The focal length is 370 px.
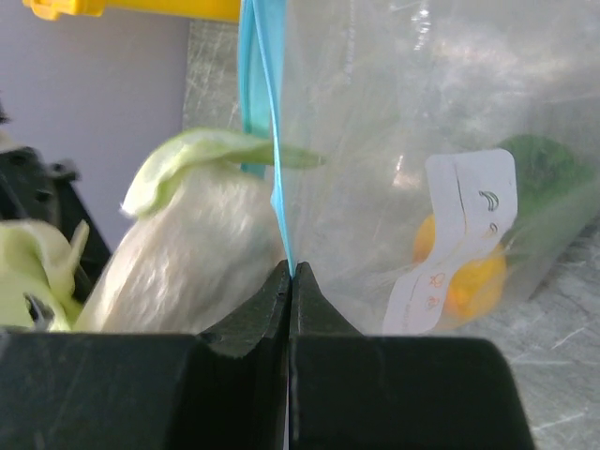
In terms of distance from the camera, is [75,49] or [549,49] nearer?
[549,49]

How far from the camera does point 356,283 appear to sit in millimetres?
438

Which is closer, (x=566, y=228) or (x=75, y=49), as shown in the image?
(x=566, y=228)

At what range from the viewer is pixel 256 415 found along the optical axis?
62mm

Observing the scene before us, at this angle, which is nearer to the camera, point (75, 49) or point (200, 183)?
point (200, 183)

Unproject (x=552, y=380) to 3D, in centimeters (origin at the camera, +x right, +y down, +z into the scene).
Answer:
(20.0, 12.8, 29.6)

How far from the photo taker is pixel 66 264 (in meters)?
0.142

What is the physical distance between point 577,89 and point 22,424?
0.333 m

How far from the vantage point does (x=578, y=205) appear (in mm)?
267

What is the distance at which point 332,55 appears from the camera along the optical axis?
416 millimetres

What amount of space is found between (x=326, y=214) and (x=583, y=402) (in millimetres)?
303

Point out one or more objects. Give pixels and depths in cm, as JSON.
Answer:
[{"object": "bag wall", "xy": [412, 141], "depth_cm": 36.0}, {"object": "cauliflower", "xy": [202, 248], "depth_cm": 13.8}]

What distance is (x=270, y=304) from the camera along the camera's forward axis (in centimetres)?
9.7

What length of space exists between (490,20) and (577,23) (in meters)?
0.062

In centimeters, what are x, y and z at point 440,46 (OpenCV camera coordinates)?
(11.9, -15.8, 32.7)

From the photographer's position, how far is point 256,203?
148mm

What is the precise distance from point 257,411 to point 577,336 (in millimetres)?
312

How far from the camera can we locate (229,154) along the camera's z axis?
6.03 inches
